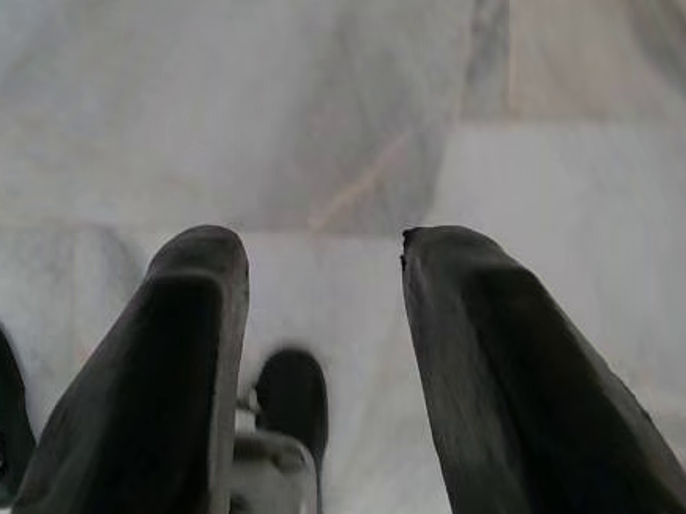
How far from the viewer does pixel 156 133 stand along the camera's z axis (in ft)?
2.118

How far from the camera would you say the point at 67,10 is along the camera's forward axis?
0.639 metres

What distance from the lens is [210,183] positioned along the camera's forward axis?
64.9 cm

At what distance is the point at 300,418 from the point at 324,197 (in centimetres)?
22.0

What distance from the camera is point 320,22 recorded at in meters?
0.648

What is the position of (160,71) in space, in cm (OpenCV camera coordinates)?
(-19.4, -19.5, 64.4)

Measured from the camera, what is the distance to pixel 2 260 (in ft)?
2.110

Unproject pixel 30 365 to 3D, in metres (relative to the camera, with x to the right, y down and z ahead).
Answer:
(-0.324, 0.112, 0.647)

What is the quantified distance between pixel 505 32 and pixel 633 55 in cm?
13.8

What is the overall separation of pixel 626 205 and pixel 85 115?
0.573 meters

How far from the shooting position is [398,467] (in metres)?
0.662

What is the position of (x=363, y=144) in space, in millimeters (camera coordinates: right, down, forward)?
(20, -117, 652)

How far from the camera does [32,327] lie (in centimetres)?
64.6

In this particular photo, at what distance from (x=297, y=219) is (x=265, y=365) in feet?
0.497

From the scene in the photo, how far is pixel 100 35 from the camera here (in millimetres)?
641

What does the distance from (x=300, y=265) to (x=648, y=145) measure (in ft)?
1.261

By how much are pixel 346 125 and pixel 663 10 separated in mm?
363

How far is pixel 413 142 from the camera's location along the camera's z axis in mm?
654
